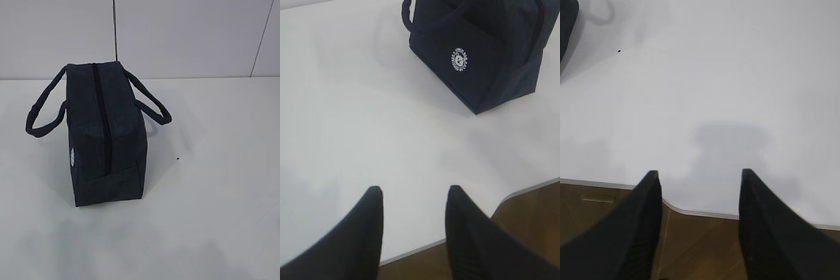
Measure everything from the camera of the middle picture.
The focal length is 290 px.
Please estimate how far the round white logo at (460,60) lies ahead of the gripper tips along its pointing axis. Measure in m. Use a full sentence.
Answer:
Ignoring sideways offset, the round white logo at (460,60) is ahead of the fingertips along the gripper's pointing direction by 0.339 metres.
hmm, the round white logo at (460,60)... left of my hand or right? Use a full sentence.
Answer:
The lateral correction needed for the round white logo at (460,60) is to the right.
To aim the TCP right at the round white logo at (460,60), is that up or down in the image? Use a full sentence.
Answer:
Judging by the wrist camera, the tool tip reaches alignment with the round white logo at (460,60) by moving up.
